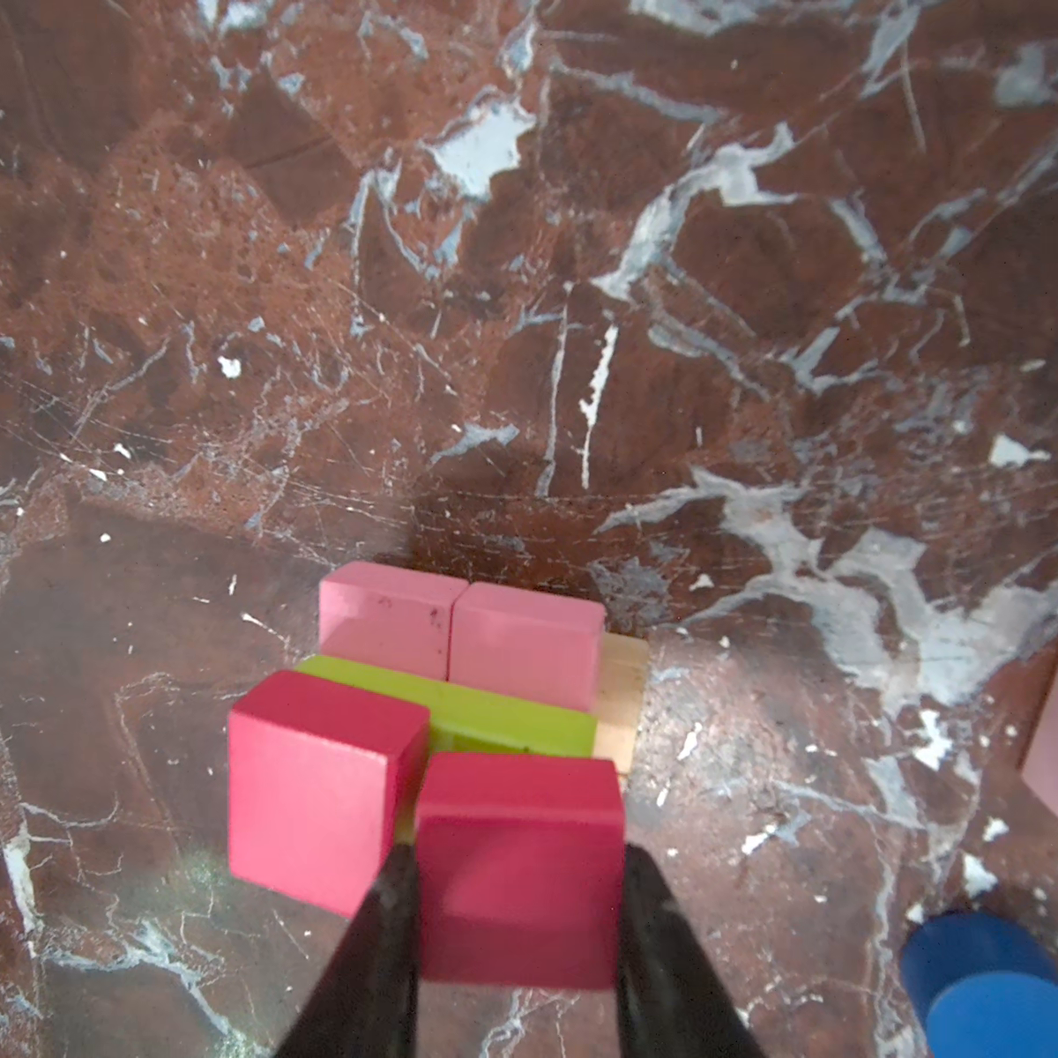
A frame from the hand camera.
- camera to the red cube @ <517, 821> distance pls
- Around 8.5 centimetres.
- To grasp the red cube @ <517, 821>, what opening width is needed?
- Around 2.9 centimetres.
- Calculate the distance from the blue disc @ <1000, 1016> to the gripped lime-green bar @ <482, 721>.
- Around 12.2 centimetres.
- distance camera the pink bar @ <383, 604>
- Around 12.0 centimetres.
